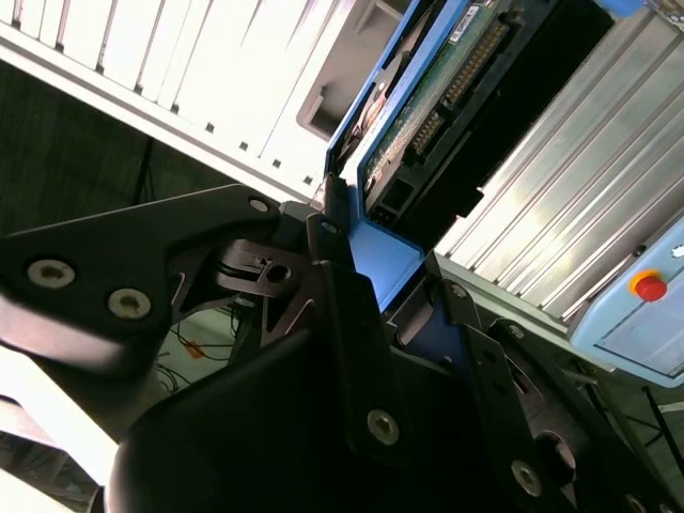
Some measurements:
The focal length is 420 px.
The point at <317, 173> or the point at <626, 342>: which one is nearer the camera? Return JSON. Answer: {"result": "point at <317, 173>"}
In three-dimensional space, how far apart are the point at <543, 184> and the point at <626, 342>? In centimeters, please. Round it. Return JSON. Answer: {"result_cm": 26}
How far is the point at <592, 347> from where the picture was taken? In centimeters, please. Round it. Return JSON. Answer: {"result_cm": 56}
Determine the distance from the point at <581, 244> to the point at <317, 173>. In centimeters, please. Round it. Return JSON. Answer: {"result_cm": 34}
How far is the point at <415, 368> from the point at <268, 312>? In centimeters, please. Round it. Return JSON. Answer: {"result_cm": 4}
